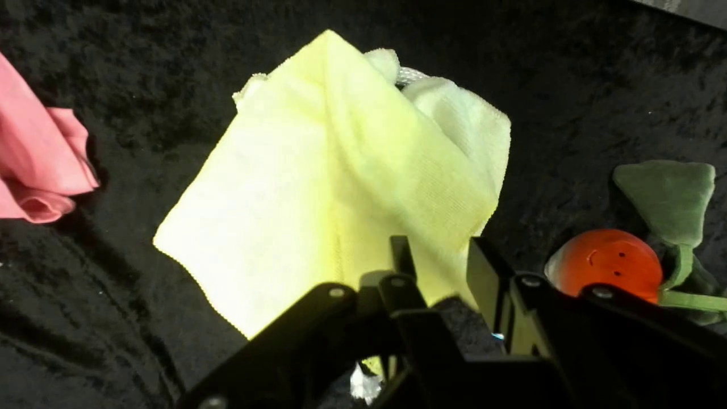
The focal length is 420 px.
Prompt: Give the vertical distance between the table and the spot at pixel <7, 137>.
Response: It's 30mm up.

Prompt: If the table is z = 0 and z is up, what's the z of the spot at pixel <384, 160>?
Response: Its height is 84mm.

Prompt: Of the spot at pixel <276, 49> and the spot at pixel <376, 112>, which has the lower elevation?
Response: The spot at pixel <276, 49> is lower.

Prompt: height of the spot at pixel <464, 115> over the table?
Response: Its height is 34mm.

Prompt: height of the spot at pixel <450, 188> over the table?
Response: Its height is 83mm.

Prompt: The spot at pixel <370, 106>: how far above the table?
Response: It's 78mm up.

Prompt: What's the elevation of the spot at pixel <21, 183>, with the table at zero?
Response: Its height is 36mm.

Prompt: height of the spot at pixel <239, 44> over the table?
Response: It's 0mm up.

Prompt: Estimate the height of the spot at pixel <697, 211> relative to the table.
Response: Its height is 51mm.

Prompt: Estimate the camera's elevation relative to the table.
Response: The camera is at 329mm.

